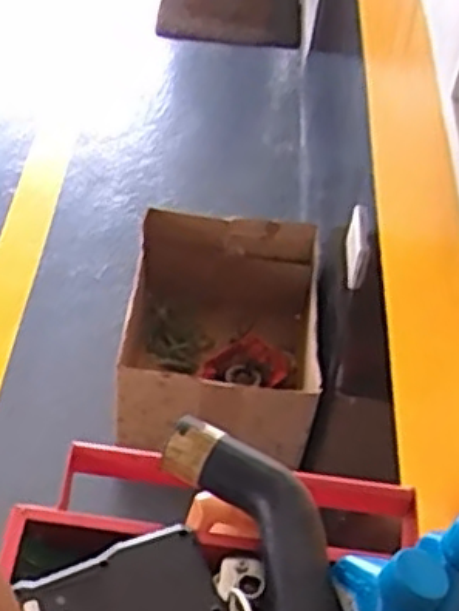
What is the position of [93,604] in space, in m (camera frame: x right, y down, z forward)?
(-0.091, 0.200, 0.571)

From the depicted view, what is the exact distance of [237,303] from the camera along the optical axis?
186.2 cm

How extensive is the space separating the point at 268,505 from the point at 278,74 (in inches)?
82.72

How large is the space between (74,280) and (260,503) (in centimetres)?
146.2

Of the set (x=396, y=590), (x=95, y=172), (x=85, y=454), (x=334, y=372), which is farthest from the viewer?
(x=95, y=172)

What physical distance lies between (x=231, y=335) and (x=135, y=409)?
0.365 meters

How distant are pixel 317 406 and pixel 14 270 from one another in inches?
32.39

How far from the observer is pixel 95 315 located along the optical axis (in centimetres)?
196.9

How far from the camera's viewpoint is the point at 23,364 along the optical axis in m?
2.014

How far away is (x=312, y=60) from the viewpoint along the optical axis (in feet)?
8.733

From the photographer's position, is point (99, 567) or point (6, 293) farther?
point (6, 293)

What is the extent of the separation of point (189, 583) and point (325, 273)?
3.564 feet

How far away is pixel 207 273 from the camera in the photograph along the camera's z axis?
1.841 m

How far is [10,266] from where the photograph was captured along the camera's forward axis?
1.953 meters

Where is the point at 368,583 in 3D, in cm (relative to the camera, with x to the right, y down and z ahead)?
(9.1, 18.2, 57.2)

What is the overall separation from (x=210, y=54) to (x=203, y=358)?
118.3cm

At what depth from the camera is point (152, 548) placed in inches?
23.86

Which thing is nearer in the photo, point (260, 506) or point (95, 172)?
point (260, 506)

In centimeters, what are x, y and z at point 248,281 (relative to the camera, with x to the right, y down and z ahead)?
(3.6, -4.6, 182.8)

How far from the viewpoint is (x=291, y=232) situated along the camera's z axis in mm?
1776

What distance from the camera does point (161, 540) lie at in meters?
0.606

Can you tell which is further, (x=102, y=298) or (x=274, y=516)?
(x=102, y=298)

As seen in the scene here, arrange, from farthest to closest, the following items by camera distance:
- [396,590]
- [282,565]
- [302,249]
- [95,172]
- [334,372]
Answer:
1. [95,172]
2. [302,249]
3. [334,372]
4. [282,565]
5. [396,590]
